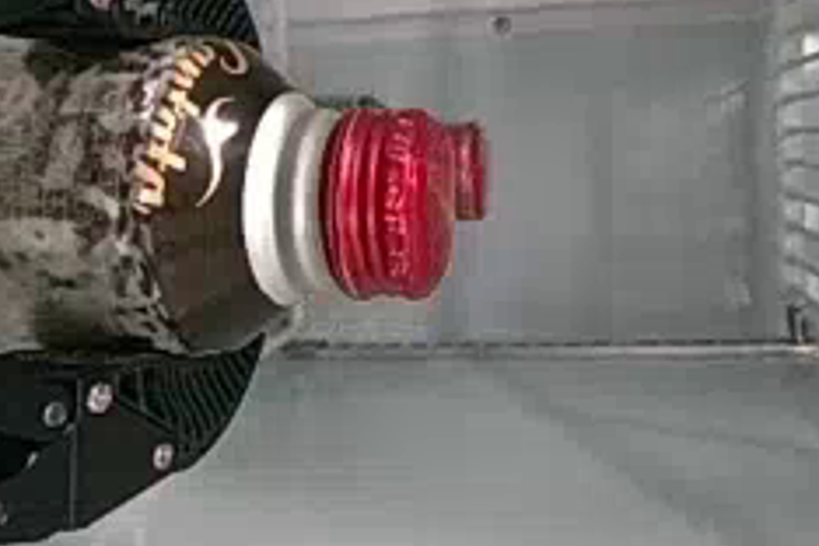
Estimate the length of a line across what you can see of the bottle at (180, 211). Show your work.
Actual size ≈ 6.0 cm
Edge pixels: (180, 40), (180, 351)
Apparent size = 351 - 40 = 311 px
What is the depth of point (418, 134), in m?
0.153
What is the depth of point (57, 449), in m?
0.116
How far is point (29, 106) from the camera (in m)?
0.144
